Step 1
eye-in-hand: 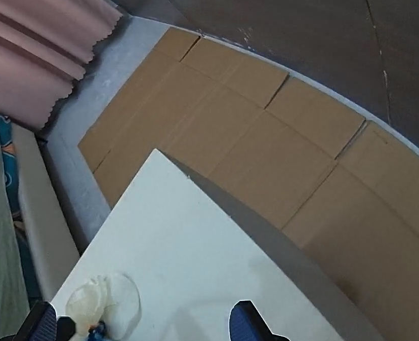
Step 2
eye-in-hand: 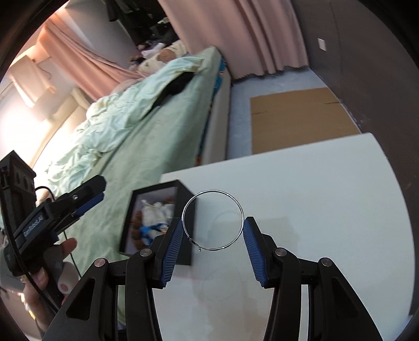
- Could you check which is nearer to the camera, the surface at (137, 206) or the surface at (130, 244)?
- the surface at (130, 244)
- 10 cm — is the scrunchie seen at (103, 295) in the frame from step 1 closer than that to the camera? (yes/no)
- no
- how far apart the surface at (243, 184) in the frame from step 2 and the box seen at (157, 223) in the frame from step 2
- 14.6 cm
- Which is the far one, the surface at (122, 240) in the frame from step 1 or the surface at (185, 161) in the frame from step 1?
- the surface at (185, 161) in the frame from step 1
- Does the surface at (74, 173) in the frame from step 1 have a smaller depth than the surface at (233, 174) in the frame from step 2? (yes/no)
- no
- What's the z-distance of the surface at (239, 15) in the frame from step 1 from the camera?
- 71.8 cm
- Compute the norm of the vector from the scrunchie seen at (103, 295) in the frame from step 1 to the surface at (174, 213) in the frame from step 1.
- 10.5 cm
